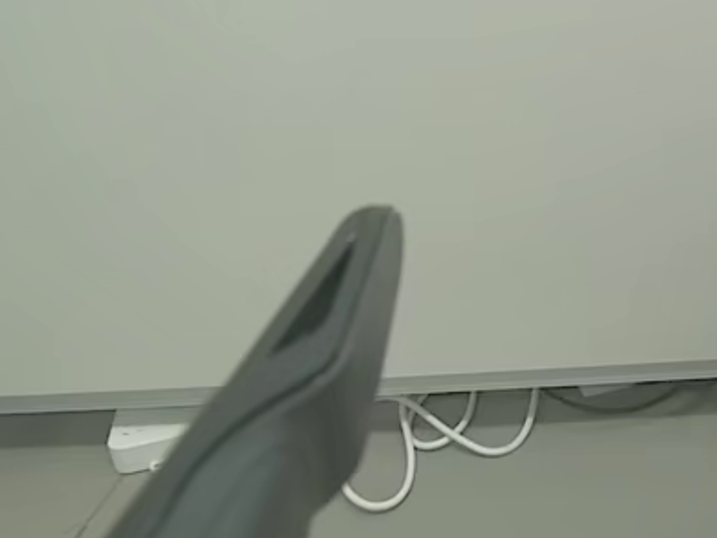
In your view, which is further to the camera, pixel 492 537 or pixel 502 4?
pixel 492 537

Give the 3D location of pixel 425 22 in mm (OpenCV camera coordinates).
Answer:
(49, -188, 672)

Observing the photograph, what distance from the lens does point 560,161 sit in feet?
2.302

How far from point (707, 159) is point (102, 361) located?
60.0 centimetres

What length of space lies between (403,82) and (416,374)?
28.7 centimetres

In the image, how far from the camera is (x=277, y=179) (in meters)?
0.777

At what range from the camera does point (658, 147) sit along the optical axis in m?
0.673

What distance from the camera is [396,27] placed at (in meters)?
0.680

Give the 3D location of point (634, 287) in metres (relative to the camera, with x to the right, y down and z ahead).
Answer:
(0.237, 0.019, 0.744)

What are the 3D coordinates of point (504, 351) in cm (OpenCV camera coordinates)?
(13.3, 7.6, 81.2)

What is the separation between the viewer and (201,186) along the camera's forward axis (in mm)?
800

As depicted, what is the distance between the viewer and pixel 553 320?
78.2 centimetres

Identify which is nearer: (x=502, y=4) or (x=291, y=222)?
(x=502, y=4)

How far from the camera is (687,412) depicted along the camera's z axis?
0.828 m

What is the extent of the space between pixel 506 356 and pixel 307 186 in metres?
0.235

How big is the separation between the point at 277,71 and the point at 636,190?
11.95 inches

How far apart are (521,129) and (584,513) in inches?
13.28

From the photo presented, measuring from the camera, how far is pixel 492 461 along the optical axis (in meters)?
0.844

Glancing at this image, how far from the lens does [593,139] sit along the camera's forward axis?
68.4 centimetres

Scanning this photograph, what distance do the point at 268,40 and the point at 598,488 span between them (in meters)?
0.474
